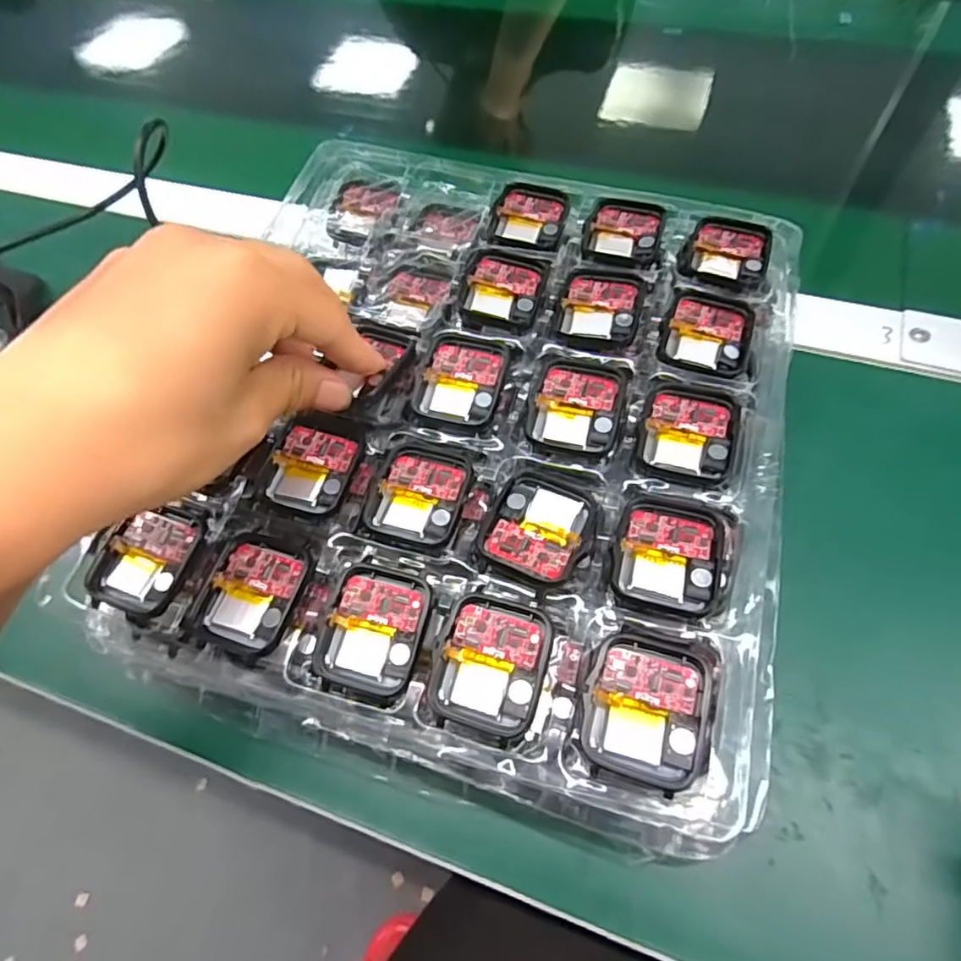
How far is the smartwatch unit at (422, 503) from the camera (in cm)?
23.9
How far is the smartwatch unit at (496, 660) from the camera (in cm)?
20.3
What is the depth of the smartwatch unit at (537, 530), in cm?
22.2
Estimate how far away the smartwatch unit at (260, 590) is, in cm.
22.7
